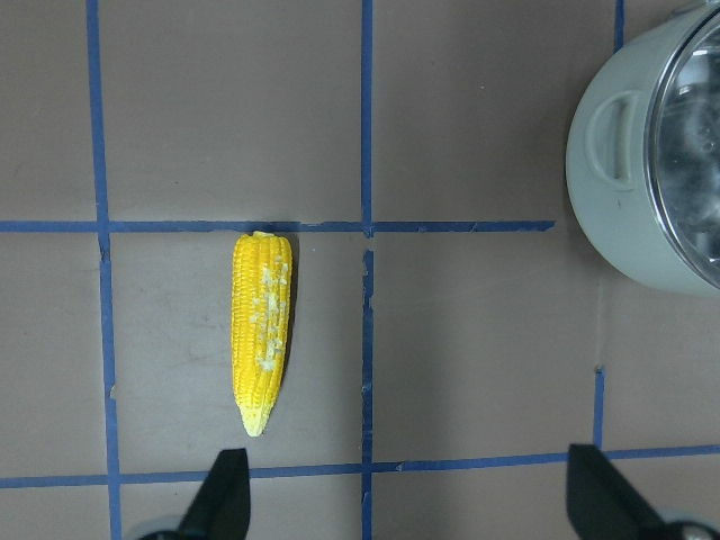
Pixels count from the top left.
What's the range from the camera to pixel (576,358) (mm)?
530 millimeters
Tell me how far into the scene pixel (6,511) sits, measured from the camera. Give it in mm.
488 millimeters
Is pixel (171,368) in excess of 200 millimeters from the lens? (yes/no)
yes
pixel (386,303) further than 700 millimeters from cam
(yes/no)
no
Pixel (641,344): less than 270 millimeters from camera? (yes/no)
no
How much distance separates the camera from pixel (152,378) (mm)?
491 millimeters
Work out how far pixel (680,205) is from the camera's viewpoint. Give it in mm.
471 millimeters
